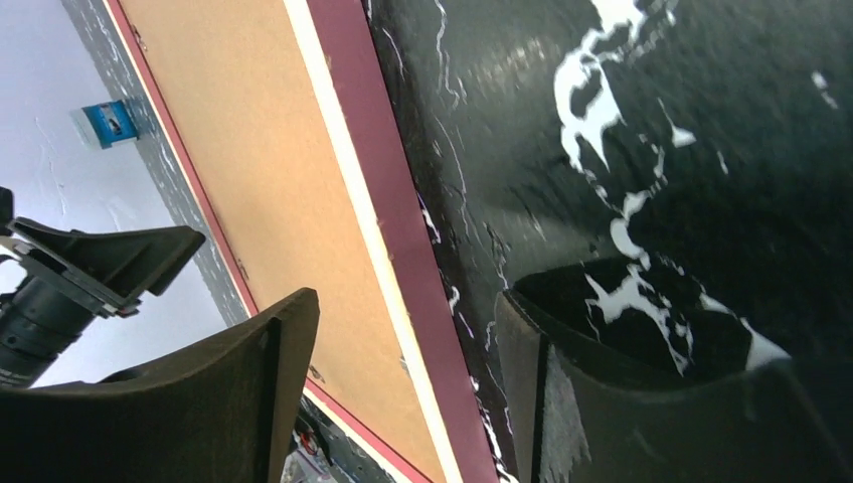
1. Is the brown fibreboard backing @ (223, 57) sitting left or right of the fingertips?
left
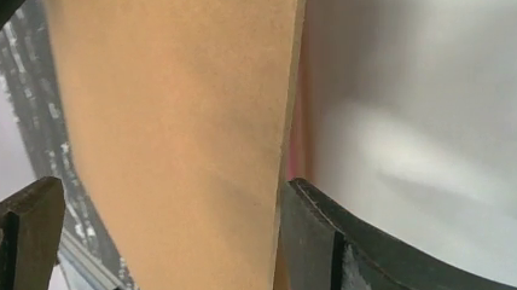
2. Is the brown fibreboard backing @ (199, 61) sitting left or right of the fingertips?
right
